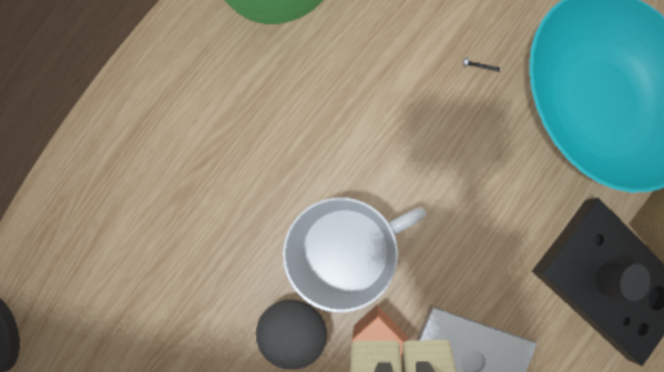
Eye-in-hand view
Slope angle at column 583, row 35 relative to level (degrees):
39 deg
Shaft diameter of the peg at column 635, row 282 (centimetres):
2.9 cm
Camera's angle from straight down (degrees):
8 deg
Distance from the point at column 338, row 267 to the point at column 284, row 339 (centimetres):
8.2 cm
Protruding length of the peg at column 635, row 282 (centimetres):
4.3 cm
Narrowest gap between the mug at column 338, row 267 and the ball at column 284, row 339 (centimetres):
1.1 cm
